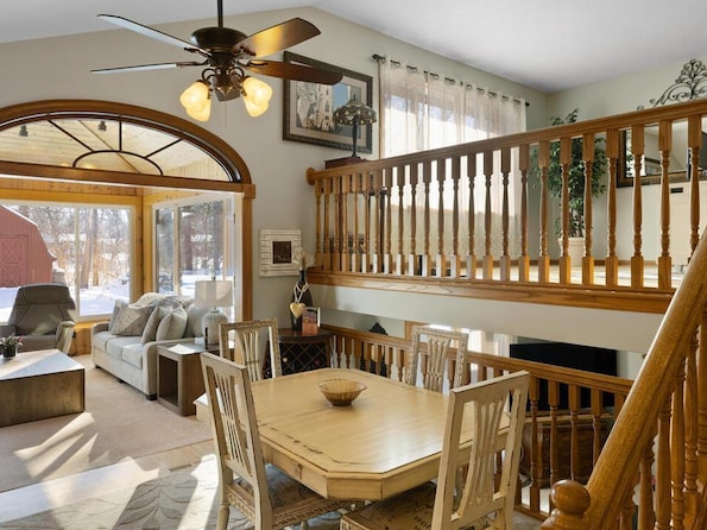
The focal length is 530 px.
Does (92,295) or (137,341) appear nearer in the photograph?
(137,341)

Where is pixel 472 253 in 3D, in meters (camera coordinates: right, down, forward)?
(0.75, -0.07, 3.34)

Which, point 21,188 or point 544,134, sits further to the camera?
point 21,188

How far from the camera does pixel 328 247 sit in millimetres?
4682

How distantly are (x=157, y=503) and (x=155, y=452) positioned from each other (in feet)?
3.05

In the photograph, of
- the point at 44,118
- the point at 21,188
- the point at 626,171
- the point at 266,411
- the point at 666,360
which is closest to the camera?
the point at 666,360

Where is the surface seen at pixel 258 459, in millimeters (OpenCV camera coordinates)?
(-387, 791, 2144)

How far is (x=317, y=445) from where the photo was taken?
2.14 metres

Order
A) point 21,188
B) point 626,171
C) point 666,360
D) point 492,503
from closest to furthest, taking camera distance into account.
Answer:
point 666,360 < point 492,503 < point 626,171 < point 21,188

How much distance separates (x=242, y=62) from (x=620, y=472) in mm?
2356

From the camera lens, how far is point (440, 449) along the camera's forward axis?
2.10 m

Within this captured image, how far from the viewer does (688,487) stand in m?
1.50

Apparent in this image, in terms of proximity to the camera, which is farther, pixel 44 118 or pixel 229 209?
pixel 229 209

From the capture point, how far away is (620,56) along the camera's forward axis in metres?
6.02

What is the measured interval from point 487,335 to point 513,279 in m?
3.01

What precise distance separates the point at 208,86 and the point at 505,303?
2.04 m

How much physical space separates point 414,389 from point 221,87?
1.89 metres

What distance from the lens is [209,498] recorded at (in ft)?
10.8

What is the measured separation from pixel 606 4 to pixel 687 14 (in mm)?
840

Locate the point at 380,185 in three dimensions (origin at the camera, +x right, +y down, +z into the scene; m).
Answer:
(0.21, -0.60, 4.00)

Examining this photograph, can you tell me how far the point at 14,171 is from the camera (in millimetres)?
3513

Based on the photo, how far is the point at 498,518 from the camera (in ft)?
6.94

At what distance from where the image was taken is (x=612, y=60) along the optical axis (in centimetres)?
614
